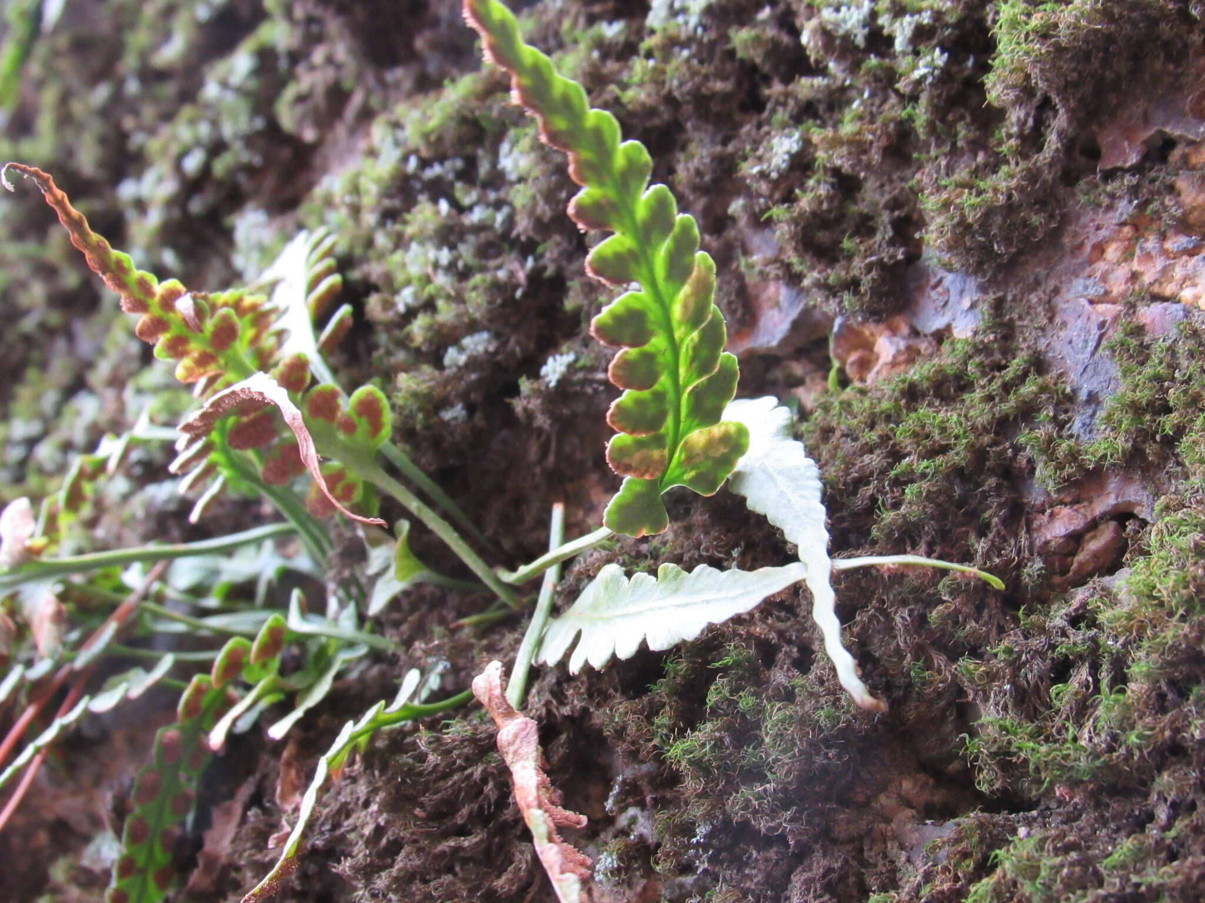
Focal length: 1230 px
### How long is the green stem located at (538, 615) please in inches? Return JSON.
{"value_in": 1.0}

### How long is the curled leaf located at (796, 518) in inches? Return JSON.
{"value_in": 1.3}

### Length of the fern frond located at (656, 608) (longest side) in inches? Return JSON.
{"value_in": 1.1}

### What is the true 3D distance from the curled leaf located at (796, 518) to the fern located at (735, 589) in inches? Return JSON.
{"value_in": 0.4}

